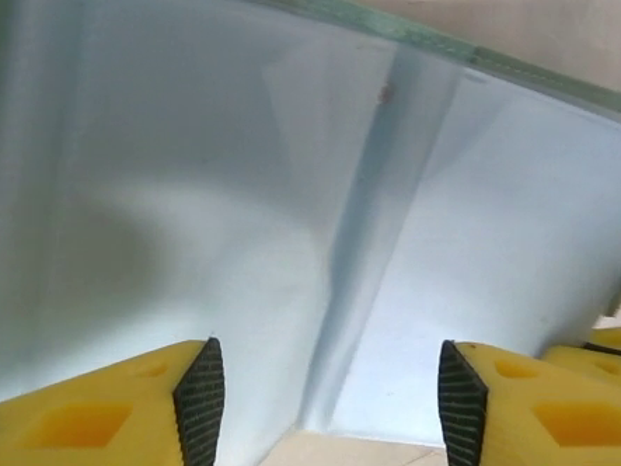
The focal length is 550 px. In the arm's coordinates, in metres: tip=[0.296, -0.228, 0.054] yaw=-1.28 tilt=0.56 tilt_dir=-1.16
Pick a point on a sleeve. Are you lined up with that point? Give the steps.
Sleeve: at (168, 188)
Spot straight below the gripper: (258, 286)
Error right in the image ≈ -0.015 m
Error up in the image ≈ 0.025 m
Image right, in the arm's axes = (cos(yaw), sin(yaw)) = (cos(-1.28), sin(-1.28)) = (0.287, -0.958)
Image up, in the arm's axes = (-sin(yaw), cos(yaw)) = (0.958, 0.287)
Move = error right × image right + error up × image up = -0.015 × (0.287, -0.958) + 0.025 × (0.958, 0.287) = (0.020, 0.022) m
Target = tip + move = (0.296, -0.228) + (0.020, 0.022) = (0.316, -0.206) m
Length of the move = √(0.020² + 0.022²) = 0.030 m
Lined up (within 0.02 m)? 0.030 ≥ 0.02, so no
